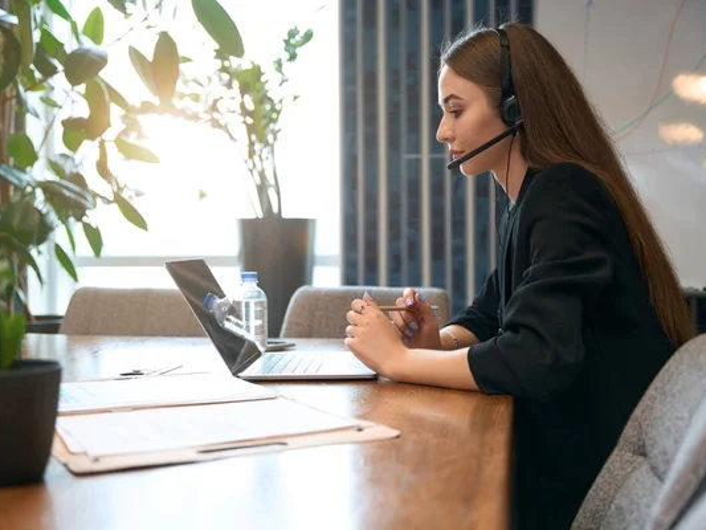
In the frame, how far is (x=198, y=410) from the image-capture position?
3.21 ft

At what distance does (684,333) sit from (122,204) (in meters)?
1.25

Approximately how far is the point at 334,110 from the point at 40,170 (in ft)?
4.76

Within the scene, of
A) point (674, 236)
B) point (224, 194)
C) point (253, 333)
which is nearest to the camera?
point (253, 333)

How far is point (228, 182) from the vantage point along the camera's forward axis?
3775 millimetres

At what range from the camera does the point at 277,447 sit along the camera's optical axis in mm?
811

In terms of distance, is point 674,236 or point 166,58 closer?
point 166,58

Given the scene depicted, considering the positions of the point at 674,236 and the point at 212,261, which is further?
the point at 212,261

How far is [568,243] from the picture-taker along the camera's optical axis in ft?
3.94

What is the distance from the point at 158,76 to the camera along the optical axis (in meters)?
1.23

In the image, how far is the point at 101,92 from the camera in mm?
1693

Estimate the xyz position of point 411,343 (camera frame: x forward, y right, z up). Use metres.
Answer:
(1.52, 0.10, -0.14)

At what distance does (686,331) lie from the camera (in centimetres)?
130

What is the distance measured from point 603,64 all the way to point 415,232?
0.99m

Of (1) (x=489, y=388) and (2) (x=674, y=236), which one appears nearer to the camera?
(1) (x=489, y=388)

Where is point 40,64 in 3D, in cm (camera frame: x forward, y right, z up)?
(193, -71, 46)

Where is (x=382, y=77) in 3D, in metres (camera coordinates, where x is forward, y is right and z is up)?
(3.55, 0.12, 0.78)

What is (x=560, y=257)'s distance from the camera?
1.19m

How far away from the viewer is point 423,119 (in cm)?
352

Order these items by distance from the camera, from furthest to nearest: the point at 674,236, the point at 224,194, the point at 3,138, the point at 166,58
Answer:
the point at 224,194, the point at 674,236, the point at 3,138, the point at 166,58

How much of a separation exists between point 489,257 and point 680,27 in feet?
3.71

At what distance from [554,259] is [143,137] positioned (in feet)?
4.52

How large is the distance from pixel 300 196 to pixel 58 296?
1.27m
